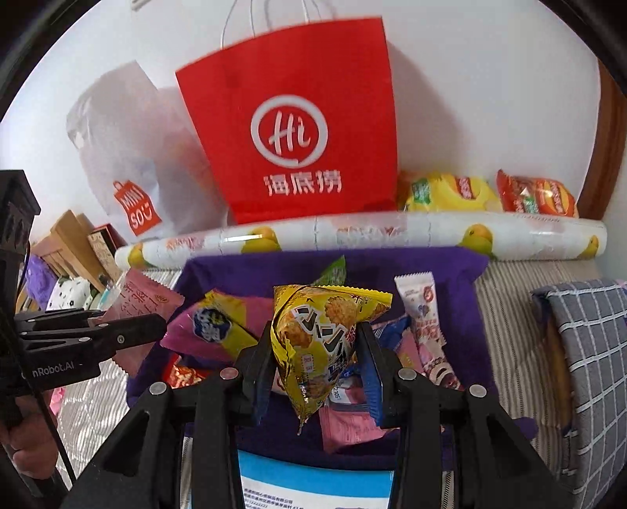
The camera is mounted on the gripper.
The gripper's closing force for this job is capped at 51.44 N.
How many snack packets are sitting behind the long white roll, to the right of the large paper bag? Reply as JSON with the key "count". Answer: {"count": 2}
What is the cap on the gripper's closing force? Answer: 51.44 N
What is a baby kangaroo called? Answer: A joey
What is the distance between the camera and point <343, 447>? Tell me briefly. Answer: In camera coordinates, point <343, 447> has a depth of 5.7 in.
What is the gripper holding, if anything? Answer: A shiny yellow snack packet
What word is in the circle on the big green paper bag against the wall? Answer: The bag is red; it says "Hi".
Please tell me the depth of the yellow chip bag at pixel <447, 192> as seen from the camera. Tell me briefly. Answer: The yellow chip bag at pixel <447, 192> sits 11.1 in from the camera.
